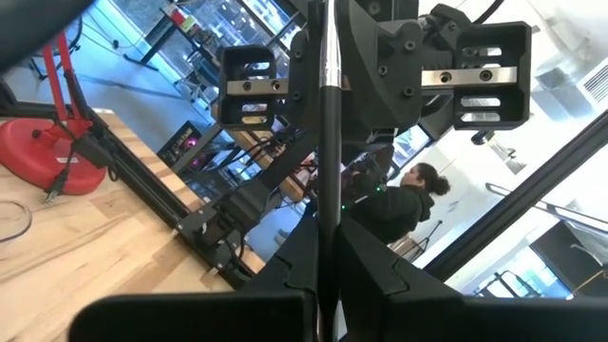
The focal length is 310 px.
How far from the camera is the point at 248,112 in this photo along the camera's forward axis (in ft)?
0.716

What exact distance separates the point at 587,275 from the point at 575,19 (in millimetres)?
3479

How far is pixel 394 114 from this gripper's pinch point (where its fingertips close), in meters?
0.080

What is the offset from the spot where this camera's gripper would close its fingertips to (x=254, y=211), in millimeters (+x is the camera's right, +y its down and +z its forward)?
(-109, 52, 480)

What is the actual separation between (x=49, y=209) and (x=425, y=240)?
15.683ft

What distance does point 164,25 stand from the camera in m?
4.073

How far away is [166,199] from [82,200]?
17.0 centimetres

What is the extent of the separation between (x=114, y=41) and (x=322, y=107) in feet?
15.689

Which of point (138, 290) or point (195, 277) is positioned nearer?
point (138, 290)

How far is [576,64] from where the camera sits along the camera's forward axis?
2.379 metres

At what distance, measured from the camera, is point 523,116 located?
165mm

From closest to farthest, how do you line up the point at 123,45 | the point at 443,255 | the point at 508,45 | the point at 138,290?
the point at 508,45, the point at 138,290, the point at 443,255, the point at 123,45

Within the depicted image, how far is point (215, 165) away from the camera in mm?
2825

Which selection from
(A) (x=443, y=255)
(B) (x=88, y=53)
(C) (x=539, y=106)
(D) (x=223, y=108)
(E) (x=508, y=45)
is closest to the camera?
(E) (x=508, y=45)

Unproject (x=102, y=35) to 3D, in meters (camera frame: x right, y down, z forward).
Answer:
(-2.523, -1.713, 3.768)

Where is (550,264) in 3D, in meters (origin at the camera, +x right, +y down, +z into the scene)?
(3.268, 1.211, 4.065)

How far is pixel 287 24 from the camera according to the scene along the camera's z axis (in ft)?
14.000

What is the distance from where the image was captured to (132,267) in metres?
0.460

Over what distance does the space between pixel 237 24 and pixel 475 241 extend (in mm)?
4397

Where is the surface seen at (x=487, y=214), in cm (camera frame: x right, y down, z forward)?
(34.9, 7.7, 58.6)

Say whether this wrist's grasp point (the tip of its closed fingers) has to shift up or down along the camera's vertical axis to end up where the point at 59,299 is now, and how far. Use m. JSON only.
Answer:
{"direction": "down", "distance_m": 0.124}

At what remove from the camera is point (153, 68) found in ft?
14.422

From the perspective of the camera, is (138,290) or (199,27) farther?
(199,27)

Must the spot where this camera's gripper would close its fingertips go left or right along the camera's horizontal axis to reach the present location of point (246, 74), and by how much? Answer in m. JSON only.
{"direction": "left", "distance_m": 0.053}

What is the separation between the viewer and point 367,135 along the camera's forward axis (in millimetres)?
197

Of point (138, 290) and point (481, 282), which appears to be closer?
point (138, 290)

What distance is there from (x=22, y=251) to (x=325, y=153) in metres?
0.433
